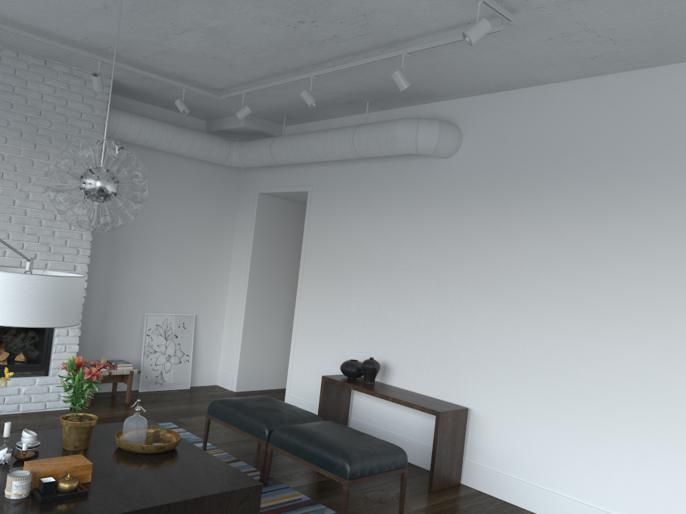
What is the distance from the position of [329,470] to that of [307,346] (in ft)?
8.49

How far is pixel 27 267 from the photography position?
2.40 metres

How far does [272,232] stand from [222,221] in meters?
0.64

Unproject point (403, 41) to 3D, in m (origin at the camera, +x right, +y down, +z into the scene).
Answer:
(0.42, -1.48, 4.09)

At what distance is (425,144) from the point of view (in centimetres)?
504

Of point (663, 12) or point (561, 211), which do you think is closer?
point (663, 12)

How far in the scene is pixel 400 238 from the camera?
5537 mm

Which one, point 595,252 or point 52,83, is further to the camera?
point 52,83

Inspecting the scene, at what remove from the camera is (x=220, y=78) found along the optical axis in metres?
5.41

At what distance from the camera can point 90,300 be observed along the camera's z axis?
6.34 meters

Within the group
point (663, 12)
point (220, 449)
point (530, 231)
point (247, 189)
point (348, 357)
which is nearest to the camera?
point (663, 12)

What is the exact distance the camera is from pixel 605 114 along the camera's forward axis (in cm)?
426

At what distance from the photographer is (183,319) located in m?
7.07

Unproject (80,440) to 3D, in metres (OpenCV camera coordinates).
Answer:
(-1.52, 1.06, 3.43)

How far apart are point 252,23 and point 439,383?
3.21m

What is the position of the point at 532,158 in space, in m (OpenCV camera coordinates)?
(1.48, -0.77, 4.65)

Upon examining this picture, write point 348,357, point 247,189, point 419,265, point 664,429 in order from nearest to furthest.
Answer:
point 664,429
point 419,265
point 348,357
point 247,189

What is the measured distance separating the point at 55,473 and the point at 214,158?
449cm

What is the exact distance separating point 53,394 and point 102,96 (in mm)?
2873

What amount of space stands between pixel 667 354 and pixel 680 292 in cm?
40

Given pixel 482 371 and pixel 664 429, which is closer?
pixel 664 429

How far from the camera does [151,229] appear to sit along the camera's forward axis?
6762mm

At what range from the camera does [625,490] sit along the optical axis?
12.9 ft
